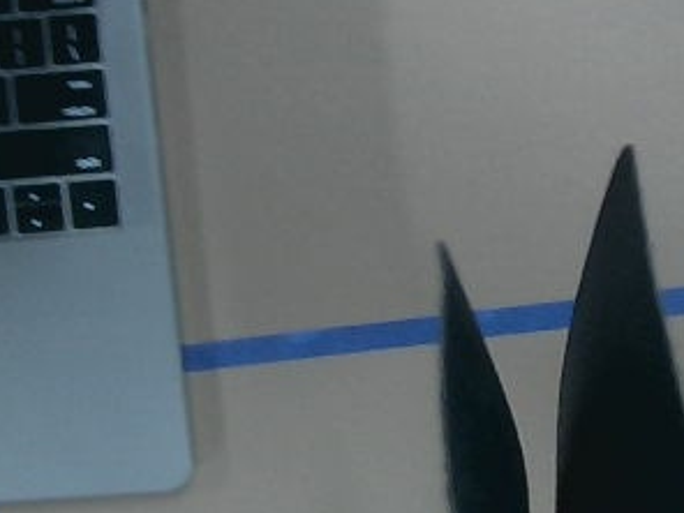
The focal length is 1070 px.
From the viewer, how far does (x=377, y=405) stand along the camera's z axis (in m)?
0.39

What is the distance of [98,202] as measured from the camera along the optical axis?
0.38 meters

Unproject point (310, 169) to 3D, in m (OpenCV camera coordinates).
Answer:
(-0.011, -0.031, 0.378)

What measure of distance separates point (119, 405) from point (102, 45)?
0.13 metres

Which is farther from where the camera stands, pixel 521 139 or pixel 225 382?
pixel 225 382

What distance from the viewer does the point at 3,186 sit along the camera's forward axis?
1.271 ft

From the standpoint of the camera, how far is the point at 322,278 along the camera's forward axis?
38.2 centimetres

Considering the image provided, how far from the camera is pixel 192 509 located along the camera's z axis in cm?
39.9

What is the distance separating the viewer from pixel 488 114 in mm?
368

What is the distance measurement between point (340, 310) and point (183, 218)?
0.06 meters

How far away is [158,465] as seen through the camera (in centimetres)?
39.5

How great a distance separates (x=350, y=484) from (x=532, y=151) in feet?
0.45

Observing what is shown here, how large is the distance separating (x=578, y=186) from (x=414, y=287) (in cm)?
6.8

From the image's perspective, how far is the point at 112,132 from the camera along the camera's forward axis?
0.38 m

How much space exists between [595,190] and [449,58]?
6.9cm

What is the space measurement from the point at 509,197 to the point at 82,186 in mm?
149

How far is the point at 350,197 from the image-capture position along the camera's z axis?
0.38 meters

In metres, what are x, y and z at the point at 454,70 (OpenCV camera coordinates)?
(0.039, -0.065, 0.367)

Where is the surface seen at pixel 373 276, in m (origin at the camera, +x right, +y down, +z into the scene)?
(0.011, 0.007, 0.380)
